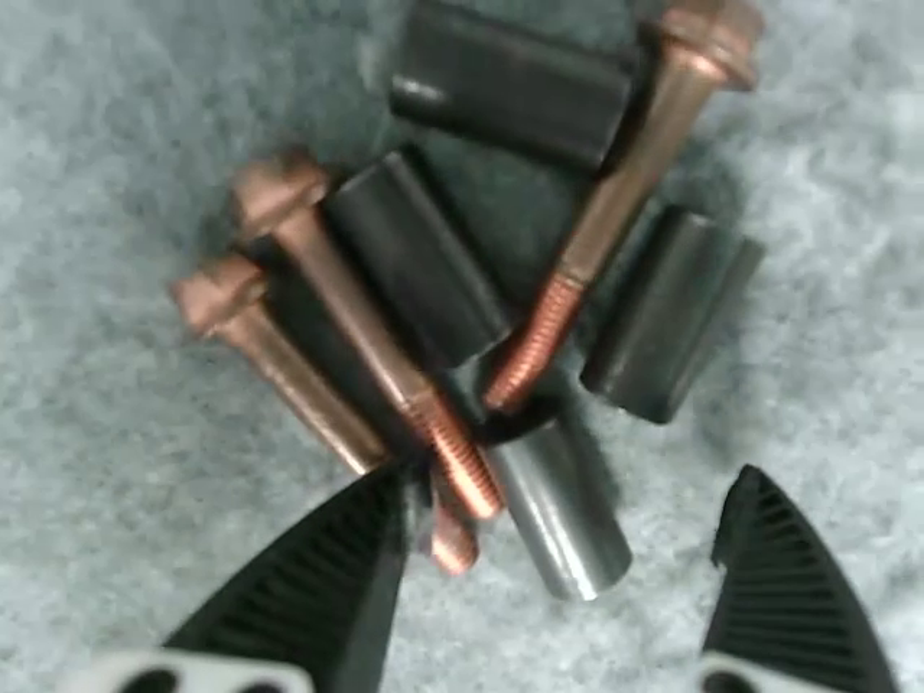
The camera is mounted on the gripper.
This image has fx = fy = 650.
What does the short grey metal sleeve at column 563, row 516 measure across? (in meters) 0.017 m
